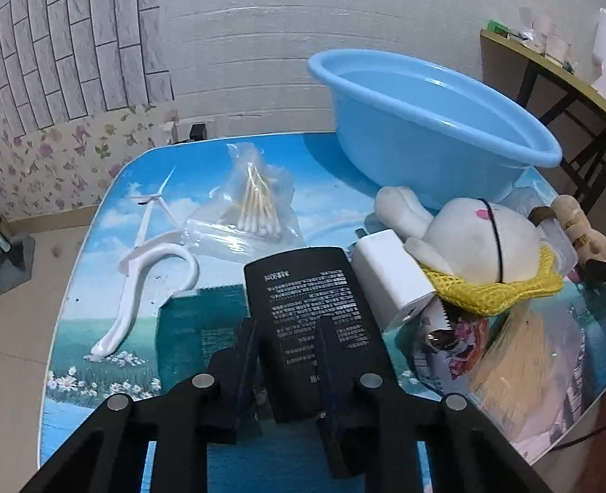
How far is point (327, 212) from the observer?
8.71 inches

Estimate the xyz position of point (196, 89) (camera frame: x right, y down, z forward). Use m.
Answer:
(-0.279, -0.426, 0.649)

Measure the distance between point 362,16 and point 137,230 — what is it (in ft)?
2.40

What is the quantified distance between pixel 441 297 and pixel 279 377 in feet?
0.29

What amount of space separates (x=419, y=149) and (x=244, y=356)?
16.6 centimetres

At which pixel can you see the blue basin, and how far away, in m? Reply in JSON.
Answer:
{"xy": [399, 165], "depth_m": 0.199}

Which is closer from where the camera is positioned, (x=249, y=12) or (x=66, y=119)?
(x=249, y=12)

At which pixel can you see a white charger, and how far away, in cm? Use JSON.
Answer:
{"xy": [390, 276], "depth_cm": 13.6}

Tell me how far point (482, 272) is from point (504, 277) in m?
0.01

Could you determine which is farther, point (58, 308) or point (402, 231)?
point (58, 308)

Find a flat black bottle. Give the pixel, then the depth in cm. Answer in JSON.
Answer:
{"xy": [306, 295], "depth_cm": 13.4}

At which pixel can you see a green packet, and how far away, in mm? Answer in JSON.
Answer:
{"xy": [200, 328], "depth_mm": 145}

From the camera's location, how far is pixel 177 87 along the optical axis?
631 mm

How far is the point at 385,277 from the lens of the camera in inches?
5.39

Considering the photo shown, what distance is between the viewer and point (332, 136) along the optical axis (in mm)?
307

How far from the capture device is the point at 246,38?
0.57m

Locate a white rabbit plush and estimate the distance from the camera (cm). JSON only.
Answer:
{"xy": [474, 239], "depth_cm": 13.3}

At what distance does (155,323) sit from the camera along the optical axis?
0.492 ft

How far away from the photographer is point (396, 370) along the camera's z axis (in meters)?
0.14

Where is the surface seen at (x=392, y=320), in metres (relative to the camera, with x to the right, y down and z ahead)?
(0.046, 0.037, 0.135)

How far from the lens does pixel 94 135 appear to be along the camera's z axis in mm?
665

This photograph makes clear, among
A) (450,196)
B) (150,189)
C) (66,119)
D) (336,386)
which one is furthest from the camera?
(66,119)

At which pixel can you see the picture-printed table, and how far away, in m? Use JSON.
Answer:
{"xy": [97, 360], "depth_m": 0.129}
